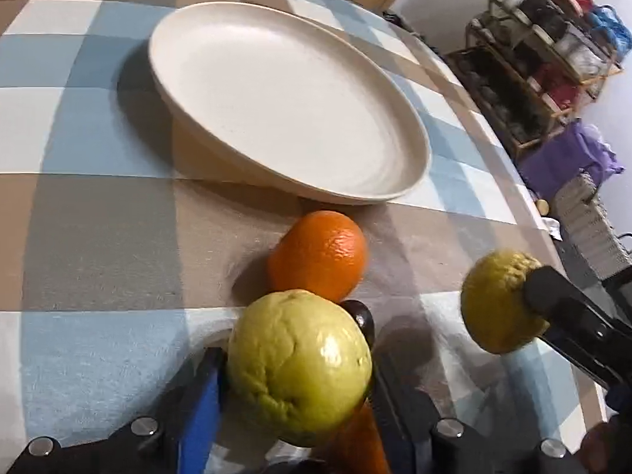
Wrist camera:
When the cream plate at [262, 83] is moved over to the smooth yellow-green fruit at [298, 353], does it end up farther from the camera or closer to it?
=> closer
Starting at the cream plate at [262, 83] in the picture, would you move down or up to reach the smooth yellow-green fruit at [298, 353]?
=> down
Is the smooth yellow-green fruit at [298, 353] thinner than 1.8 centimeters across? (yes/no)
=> No
